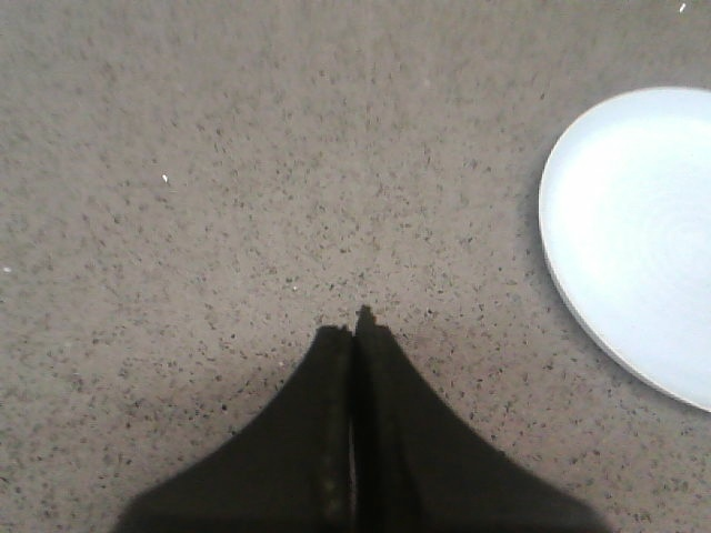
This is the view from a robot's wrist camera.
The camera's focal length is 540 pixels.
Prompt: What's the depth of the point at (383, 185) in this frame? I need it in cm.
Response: 29.9 cm

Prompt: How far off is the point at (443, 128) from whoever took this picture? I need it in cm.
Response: 32.1 cm

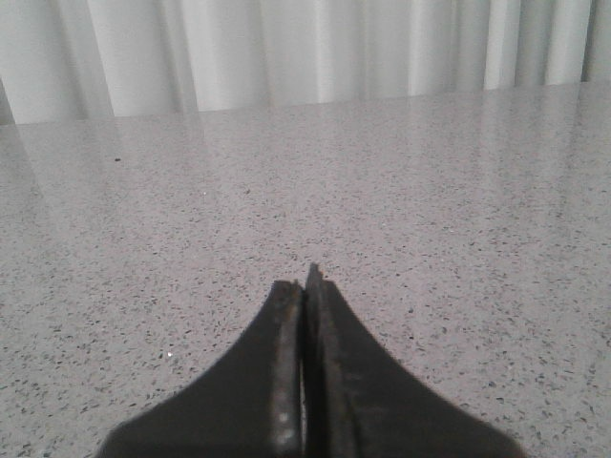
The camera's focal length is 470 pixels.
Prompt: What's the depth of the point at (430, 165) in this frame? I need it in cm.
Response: 41.7 cm

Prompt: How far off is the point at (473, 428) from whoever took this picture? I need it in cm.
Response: 6.2 cm

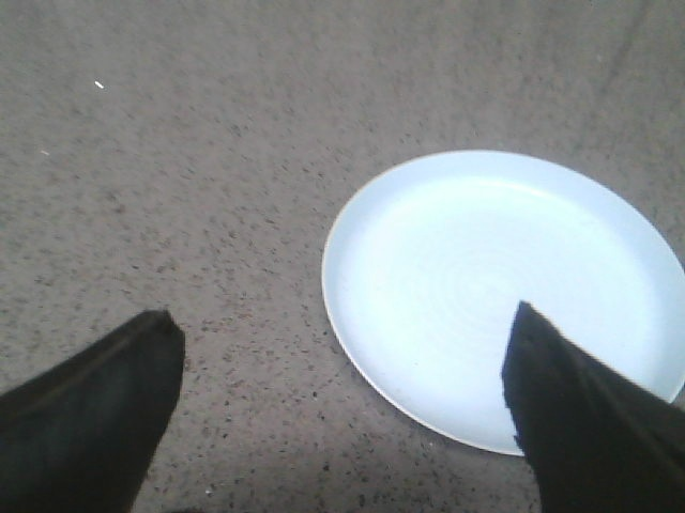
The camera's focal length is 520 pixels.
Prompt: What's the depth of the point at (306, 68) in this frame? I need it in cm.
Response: 42.5 cm

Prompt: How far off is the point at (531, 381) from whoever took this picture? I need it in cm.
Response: 9.7 cm

